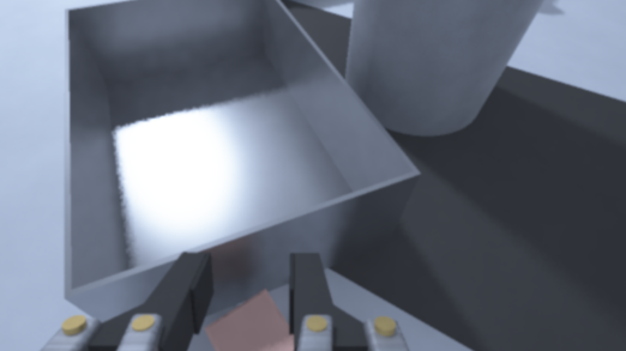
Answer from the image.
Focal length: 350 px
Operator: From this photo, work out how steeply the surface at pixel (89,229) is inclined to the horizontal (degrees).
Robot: 90
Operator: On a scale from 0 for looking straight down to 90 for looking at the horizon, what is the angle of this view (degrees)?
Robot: 38
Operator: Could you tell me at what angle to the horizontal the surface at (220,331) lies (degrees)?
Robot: 0
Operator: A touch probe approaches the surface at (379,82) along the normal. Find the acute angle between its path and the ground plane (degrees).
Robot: 1
